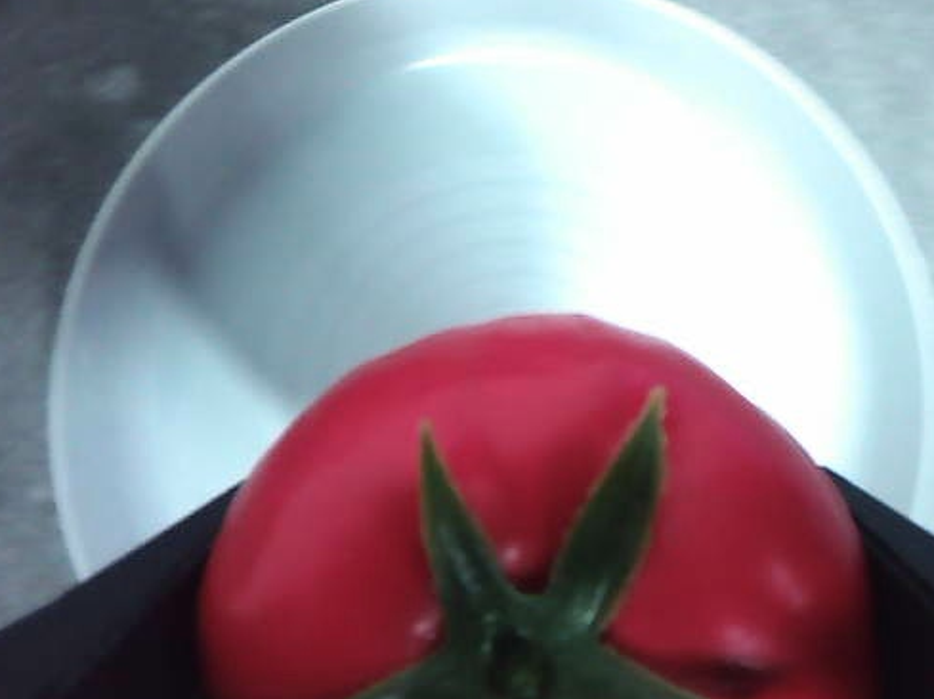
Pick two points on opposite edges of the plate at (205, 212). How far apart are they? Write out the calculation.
True size ≈ 17.7 cm
Edge pixels: (68, 286), (913, 239)
Apparent size = √((913 - 68)² + (286 - 239)²) = 846 px
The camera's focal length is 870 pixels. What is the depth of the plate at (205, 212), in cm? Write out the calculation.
Distance = focal length × true size / apparent size = 870 × 17.7 / 846 = 18.2 cm
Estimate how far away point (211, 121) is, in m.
0.176
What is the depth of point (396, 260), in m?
0.192
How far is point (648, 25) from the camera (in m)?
0.186
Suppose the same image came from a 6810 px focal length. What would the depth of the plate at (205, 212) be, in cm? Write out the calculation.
Distance = focal length × true size / apparent size = 6810 × 17.7 / 846 = 142.5 cm
